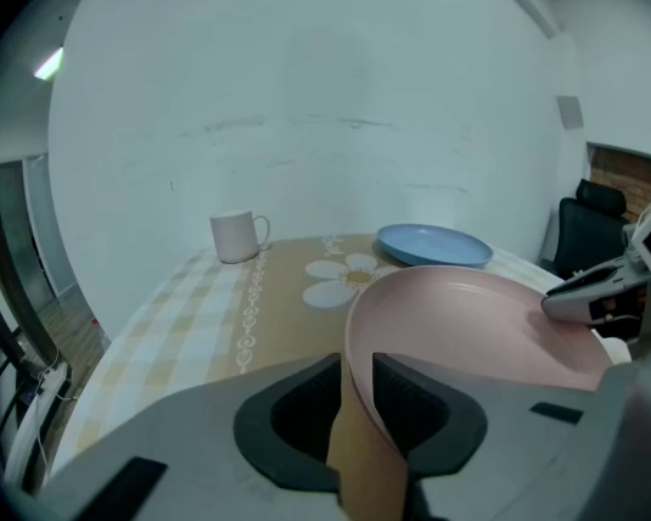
[request] Estimate how far from the lens point (x=420, y=112) is.
[reply] That's 384 millimetres.
[request] Distance of the pink plate at (x=486, y=324) from the lens?
[reply] Maybe 143 millimetres.
[request] Tell me how far into the scene point (x=393, y=223) sits, measured from the camera.
[reply] It's 500 millimetres away.
[request] By how much does the camera's distance to point (x=254, y=153) exceed its distance to point (x=473, y=256)?
[reply] Approximately 68 millimetres.
